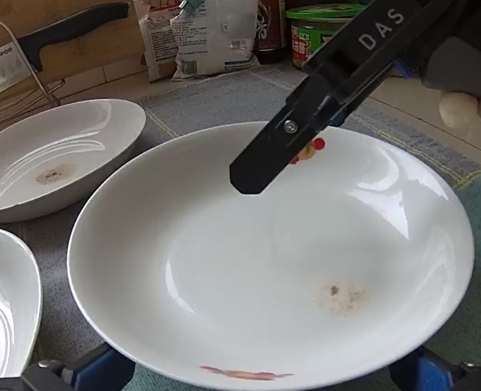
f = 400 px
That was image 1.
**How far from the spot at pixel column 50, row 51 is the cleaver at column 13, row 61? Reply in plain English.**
My estimate is 4.3 cm.

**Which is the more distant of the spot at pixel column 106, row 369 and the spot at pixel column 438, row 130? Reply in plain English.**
Looks like the spot at pixel column 438, row 130.

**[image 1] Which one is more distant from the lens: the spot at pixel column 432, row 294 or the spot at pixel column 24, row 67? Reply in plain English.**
The farther one is the spot at pixel column 24, row 67.

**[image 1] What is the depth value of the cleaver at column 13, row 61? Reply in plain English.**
Estimated at 37.3 cm.

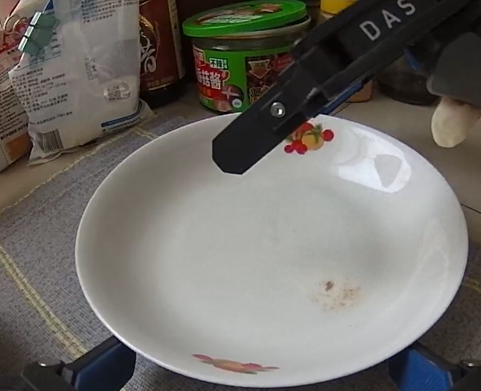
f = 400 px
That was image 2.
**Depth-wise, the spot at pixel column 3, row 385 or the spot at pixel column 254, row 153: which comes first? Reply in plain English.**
The spot at pixel column 3, row 385, I think.

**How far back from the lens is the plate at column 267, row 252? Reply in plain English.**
Roughly 19.8 cm from the viewpoint.

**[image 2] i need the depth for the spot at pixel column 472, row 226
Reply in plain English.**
The spot at pixel column 472, row 226 sits about 20.4 cm away.

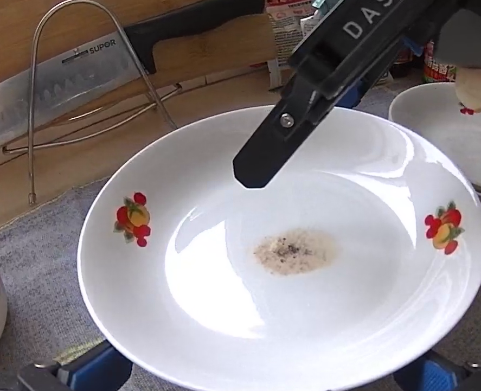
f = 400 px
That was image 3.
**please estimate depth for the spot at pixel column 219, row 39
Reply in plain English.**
Around 34.6 cm.

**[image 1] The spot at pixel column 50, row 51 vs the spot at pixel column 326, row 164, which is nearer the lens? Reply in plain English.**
The spot at pixel column 326, row 164 is the nearer one.

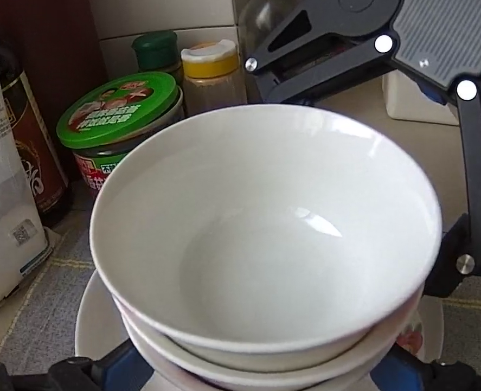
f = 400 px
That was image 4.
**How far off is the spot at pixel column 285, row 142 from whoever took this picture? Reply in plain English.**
It's roughly 15.8 cm from the lens.

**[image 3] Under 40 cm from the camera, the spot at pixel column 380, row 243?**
yes

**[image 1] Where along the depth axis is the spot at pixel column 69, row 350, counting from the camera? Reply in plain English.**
Roughly 17.7 cm from the viewpoint.

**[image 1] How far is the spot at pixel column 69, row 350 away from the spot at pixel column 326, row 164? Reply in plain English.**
Best guess: 16.5 cm.

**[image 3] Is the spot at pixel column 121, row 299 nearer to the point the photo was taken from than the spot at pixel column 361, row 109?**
yes

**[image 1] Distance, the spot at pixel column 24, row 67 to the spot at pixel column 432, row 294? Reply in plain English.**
About 43.3 cm, straight-line.

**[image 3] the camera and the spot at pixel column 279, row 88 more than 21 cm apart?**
yes

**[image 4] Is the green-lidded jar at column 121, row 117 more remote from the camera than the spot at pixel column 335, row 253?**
yes

